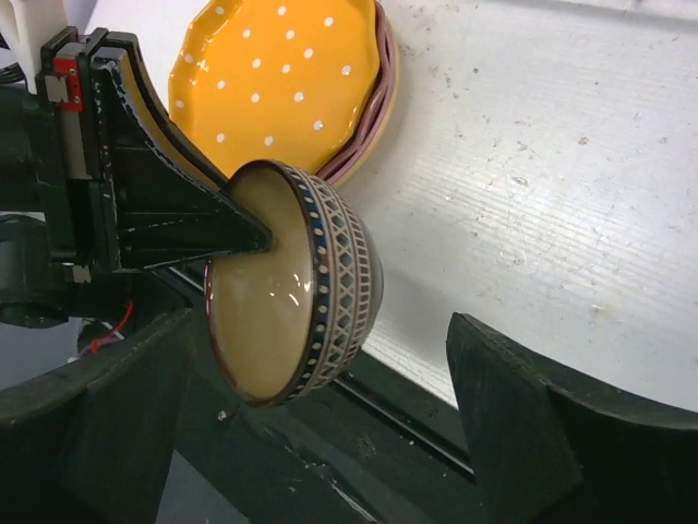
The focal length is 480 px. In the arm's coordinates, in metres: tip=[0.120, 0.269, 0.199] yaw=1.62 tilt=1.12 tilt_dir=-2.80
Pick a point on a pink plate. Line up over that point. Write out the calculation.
Pink plate: pixel (376, 121)
Spot straight below the gripper: (473, 331)
Error right in the picture ≈ -0.055 m
Error up in the picture ≈ 0.150 m
Picture right, in the arm's axes = (cos(yaw), sin(yaw)) = (cos(1.62), sin(1.62)) = (-0.049, 0.999)
Picture up, in the arm's axes = (-sin(yaw), cos(yaw)) = (-0.999, -0.049)
Move = error right * picture right + error up * picture up = -0.055 * (-0.049, 0.999) + 0.150 * (-0.999, -0.049) = (-0.147, -0.062) m
Goal = tip + move = (0.120, 0.269) + (-0.147, -0.062) = (-0.027, 0.207) m
Length of the move = sqrt((-0.147)^2 + (-0.062)^2) = 0.160 m
Lined up before the move (within 0.02 m)? 0.160 >= 0.02, so no
